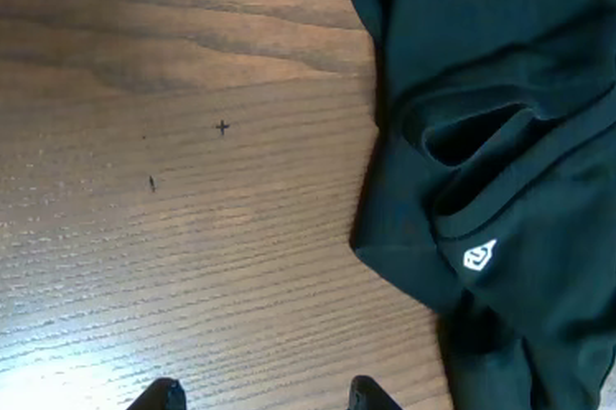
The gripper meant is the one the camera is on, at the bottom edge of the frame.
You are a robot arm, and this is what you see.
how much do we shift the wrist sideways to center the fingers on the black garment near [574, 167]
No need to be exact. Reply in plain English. Around 6 inches to the right.
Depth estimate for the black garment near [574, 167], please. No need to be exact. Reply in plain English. Somewhere near 10 inches.
